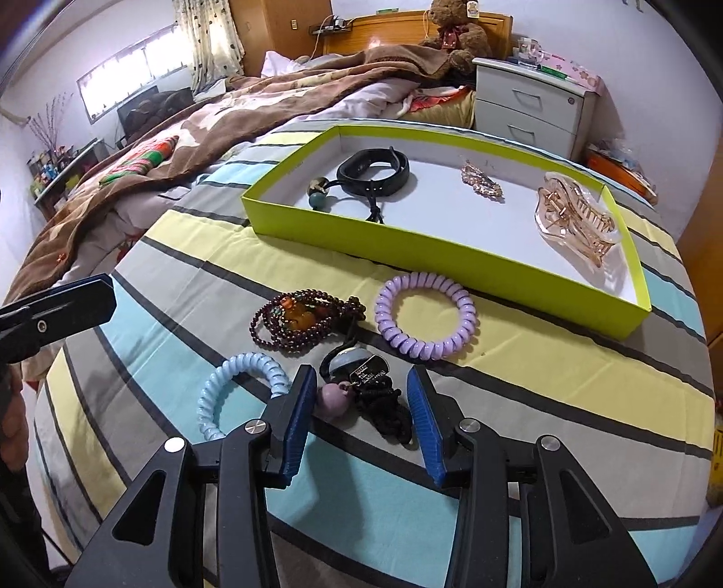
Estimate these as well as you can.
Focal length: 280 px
How far does the surface at 261,87 lie from the point of view of this shot? Measure in centimetres. Leave out the unit. -> 109.7
How far is the surface at 373,239 from where the picture was taken? Measure in centimetres. Leave out the unit. -> 15.2
What's the distance from my viewpoint to the surface at 508,257? Measure in centimetres. Leave out the unit. -> 16.0
